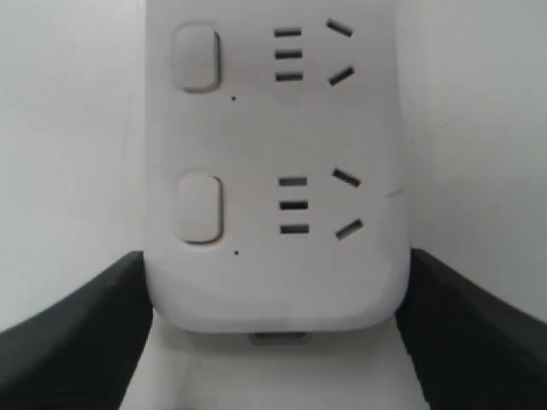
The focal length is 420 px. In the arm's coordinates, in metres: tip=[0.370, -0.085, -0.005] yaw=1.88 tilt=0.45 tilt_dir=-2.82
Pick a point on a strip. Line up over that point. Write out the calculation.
Strip: pixel (273, 154)
Spot straight below the gripper: (277, 298)
Offset right in the image ≈ -0.001 m
Offset up in the image ≈ 0.038 m
Image right, in the arm's axes = (cos(yaw), sin(yaw)) = (cos(1.88), sin(1.88)) = (-0.304, 0.953)
Image up, in the arm's axes = (-sin(yaw), cos(yaw)) = (-0.953, -0.304)
Move = offset right * image right + offset up * image up = -0.001 * (-0.304, 0.953) + 0.038 * (-0.953, -0.304) = (-0.036, -0.013) m
Goal = tip + move = (0.370, -0.085) + (-0.036, -0.013) = (0.334, -0.098) m
Distance to move = sqrt((-0.036)^2 + (-0.013)^2) = 0.038 m
Already lined up (within 0.02 m)? 0.038 >= 0.02, so no
